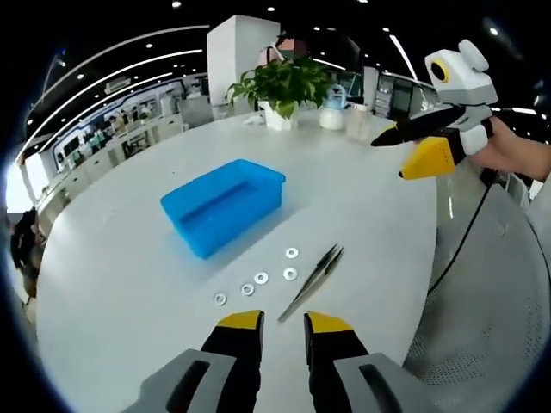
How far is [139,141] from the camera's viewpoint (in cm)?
279.4

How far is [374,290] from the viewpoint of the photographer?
0.612 feet

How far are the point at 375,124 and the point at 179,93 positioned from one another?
16.354 feet

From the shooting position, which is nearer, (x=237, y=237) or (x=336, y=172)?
(x=237, y=237)

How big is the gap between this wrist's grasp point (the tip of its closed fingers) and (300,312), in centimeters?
6.9

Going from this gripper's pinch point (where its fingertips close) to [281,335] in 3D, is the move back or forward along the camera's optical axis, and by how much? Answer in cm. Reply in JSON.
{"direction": "forward", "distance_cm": 4.0}

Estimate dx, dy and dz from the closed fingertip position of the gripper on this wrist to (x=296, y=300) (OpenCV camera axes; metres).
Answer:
(0.008, 0.025, 0.067)

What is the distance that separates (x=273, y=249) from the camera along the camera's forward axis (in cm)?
23.7

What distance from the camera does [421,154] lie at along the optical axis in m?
0.10

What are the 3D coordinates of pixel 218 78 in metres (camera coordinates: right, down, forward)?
(-1.157, -2.483, 2.226)

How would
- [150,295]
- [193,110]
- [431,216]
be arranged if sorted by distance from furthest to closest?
[193,110] > [431,216] > [150,295]

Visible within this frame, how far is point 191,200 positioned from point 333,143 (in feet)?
1.56

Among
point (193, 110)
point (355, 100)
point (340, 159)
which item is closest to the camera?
point (340, 159)

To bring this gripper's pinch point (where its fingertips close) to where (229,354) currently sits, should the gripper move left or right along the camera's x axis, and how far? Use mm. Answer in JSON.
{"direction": "left", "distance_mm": 26}

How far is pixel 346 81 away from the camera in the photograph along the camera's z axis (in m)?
4.11

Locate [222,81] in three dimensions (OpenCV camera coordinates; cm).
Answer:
(-105.4, -237.3, 221.5)

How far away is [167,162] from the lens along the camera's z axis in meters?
0.49

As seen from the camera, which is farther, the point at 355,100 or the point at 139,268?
the point at 355,100

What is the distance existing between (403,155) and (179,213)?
69.0 cm

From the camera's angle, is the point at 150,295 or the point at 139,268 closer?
the point at 150,295

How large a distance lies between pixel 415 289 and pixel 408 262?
0.142 ft

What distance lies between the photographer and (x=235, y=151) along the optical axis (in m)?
0.50

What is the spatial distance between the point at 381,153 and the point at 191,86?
17.322ft

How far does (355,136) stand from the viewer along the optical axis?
1.803 ft

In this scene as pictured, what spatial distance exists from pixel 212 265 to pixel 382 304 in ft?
0.70

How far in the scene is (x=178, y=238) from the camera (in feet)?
0.82

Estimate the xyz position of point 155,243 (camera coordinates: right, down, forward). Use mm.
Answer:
(-213, 34, 241)
